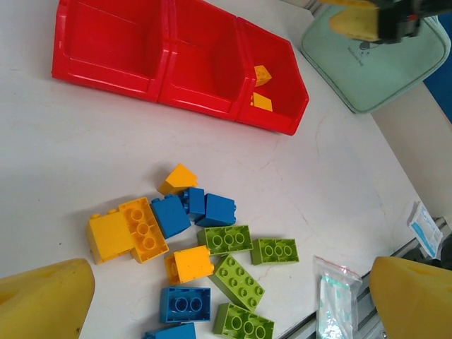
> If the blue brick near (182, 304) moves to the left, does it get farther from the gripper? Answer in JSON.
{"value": true}
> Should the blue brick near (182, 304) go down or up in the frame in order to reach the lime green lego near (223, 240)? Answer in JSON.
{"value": "up"}
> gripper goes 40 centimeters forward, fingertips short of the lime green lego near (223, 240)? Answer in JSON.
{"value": false}
